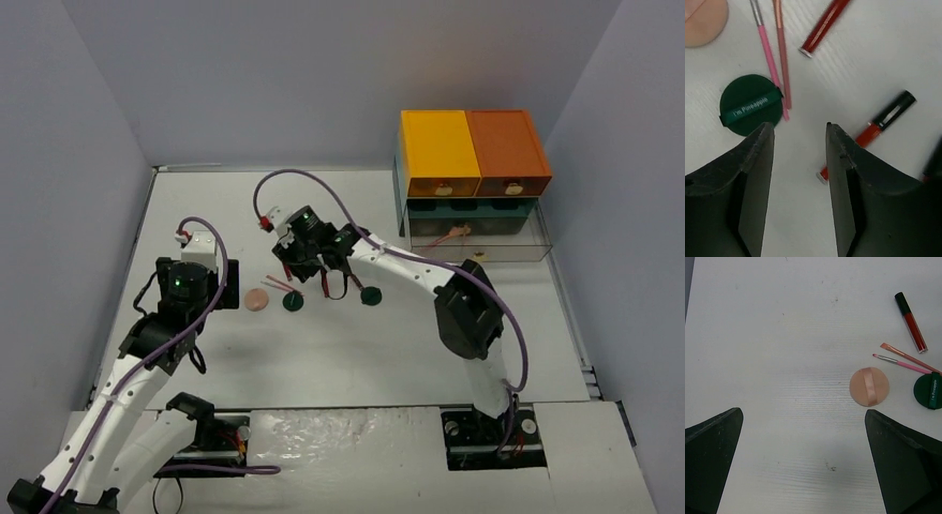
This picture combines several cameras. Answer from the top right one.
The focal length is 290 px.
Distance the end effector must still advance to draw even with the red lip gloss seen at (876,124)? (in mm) 53 mm
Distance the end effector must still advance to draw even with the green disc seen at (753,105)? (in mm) 61 mm
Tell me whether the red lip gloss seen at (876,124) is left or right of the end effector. right
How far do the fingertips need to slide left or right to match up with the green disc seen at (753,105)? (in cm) left 3.7 cm
